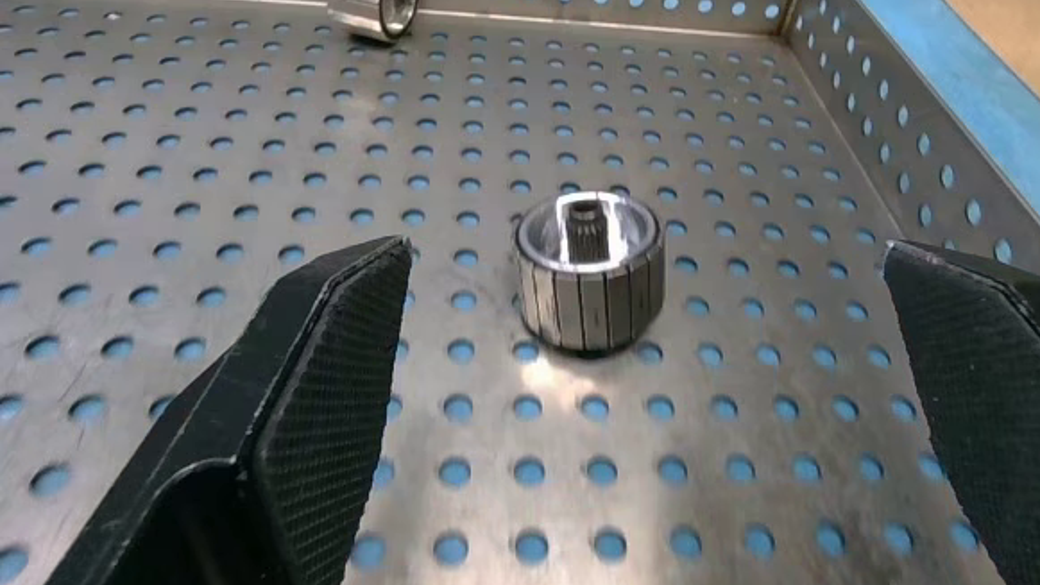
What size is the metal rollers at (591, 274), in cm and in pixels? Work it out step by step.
Actual size ≈ 3.8 cm
Endpoints: (584, 191), (599, 353)
Size in pixels = sqrt((599 - 584)^2 + (353 - 191)^2) = 163 px
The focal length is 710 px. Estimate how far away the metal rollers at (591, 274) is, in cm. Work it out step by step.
Distance = focal length * actual size / size in pixels = 710 * 3.8 / 163 = 16.6 cm
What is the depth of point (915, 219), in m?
0.204
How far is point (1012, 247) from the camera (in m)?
0.171
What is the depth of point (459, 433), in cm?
14.1
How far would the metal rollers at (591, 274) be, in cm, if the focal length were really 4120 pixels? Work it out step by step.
Distance = focal length * actual size / size in pixels = 4120 * 3.8 / 163 = 96.0 cm
